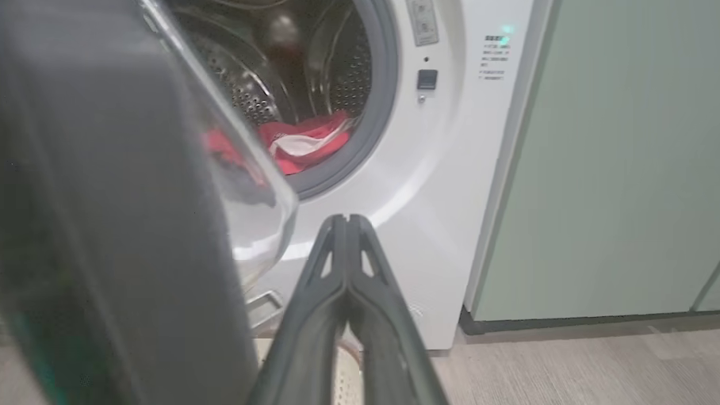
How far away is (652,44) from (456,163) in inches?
10.54

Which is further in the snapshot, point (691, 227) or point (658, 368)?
point (658, 368)

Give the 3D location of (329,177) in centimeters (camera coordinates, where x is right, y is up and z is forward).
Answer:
(-4.0, 3.4, 51.9)

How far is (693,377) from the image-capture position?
2.293ft

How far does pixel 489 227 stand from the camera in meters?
0.589

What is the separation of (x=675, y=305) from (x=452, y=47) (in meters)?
0.671

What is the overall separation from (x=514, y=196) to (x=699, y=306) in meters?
0.509

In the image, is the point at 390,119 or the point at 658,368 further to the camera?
the point at 658,368

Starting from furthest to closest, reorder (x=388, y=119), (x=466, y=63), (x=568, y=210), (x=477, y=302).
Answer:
(x=477, y=302)
(x=568, y=210)
(x=388, y=119)
(x=466, y=63)

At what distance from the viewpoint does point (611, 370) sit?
0.712 metres

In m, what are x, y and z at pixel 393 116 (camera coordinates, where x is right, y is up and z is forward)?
(0.042, 0.108, 0.484)

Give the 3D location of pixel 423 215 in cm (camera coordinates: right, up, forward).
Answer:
(8.8, -1.7, 53.7)

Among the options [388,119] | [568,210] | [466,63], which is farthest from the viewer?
[568,210]

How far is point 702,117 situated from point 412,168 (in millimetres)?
397

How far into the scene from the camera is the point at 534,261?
24.31 inches

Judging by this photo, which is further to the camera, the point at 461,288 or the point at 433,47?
the point at 461,288

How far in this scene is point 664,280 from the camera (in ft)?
2.195

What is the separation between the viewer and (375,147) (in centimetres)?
50.6

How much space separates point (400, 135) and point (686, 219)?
1.611ft

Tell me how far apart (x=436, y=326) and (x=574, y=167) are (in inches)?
13.21

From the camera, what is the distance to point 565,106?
0.484 m

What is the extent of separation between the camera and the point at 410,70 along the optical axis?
45.4 cm

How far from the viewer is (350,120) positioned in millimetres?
568
